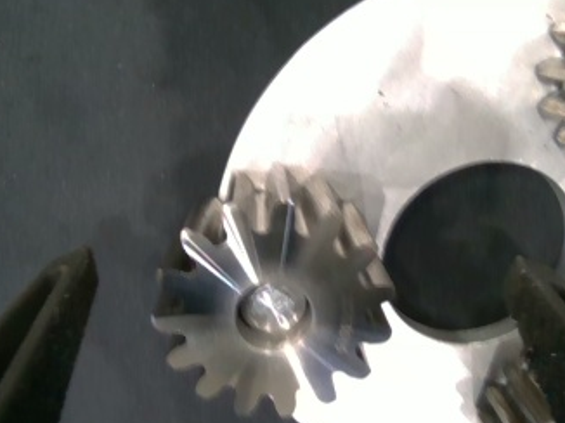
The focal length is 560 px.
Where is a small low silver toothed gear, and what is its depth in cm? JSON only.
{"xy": [276, 295], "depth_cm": 11.6}
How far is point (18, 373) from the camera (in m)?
0.087
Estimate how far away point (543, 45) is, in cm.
12.6
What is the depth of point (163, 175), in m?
0.144
